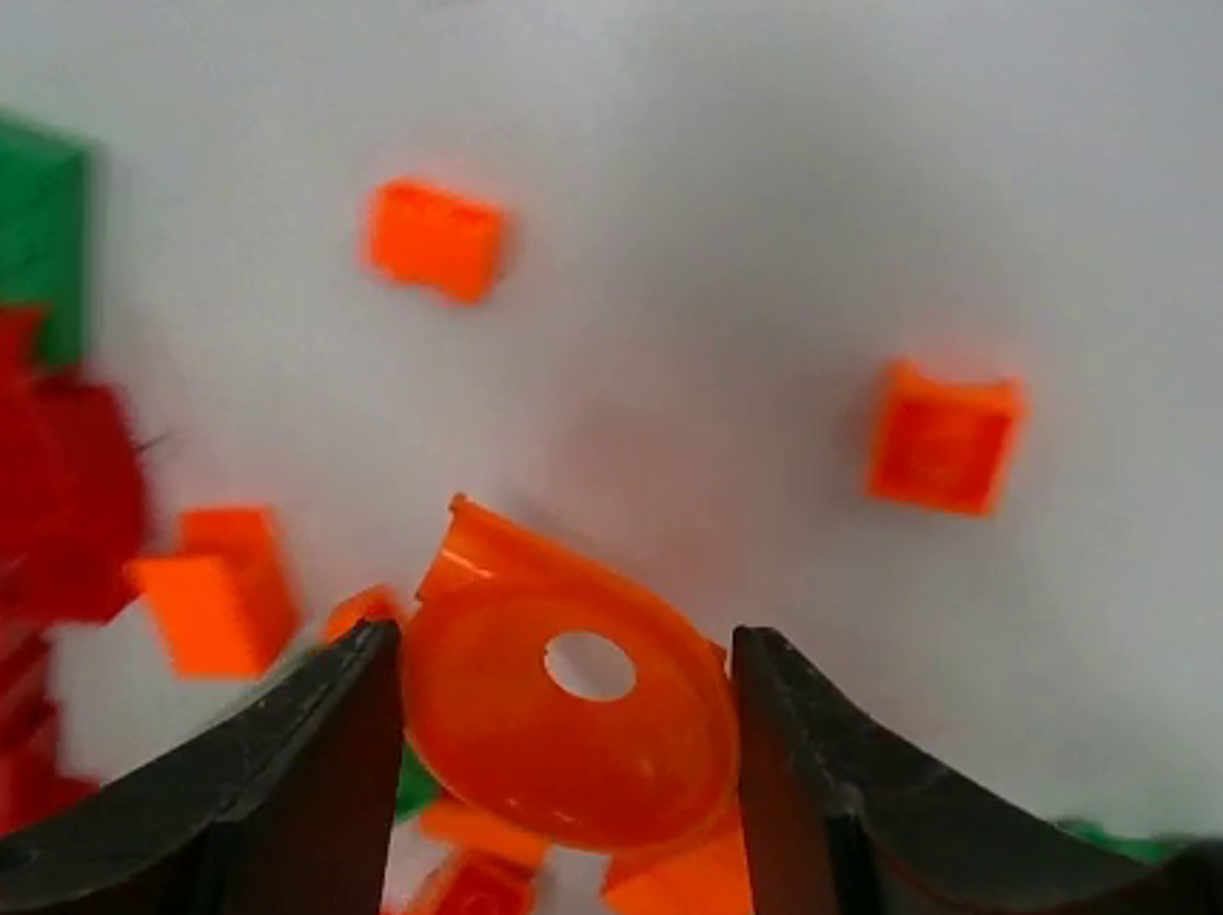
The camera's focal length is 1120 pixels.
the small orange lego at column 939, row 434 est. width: 1.6 centimetres.
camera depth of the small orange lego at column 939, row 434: 13.4 centimetres.
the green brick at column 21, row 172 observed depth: 14.1 centimetres.
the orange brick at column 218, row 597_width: 2.0 centimetres.
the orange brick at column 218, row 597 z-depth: 16.6 centimetres.
